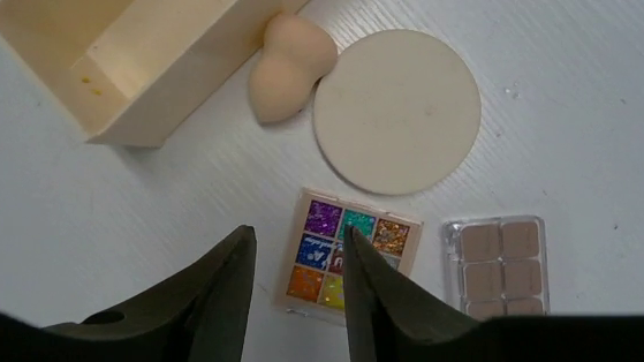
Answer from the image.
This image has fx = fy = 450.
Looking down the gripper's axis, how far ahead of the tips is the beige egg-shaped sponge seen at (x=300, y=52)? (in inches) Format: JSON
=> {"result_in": 4.3}
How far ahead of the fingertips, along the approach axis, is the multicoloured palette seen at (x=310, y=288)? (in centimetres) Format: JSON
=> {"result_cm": 3.5}
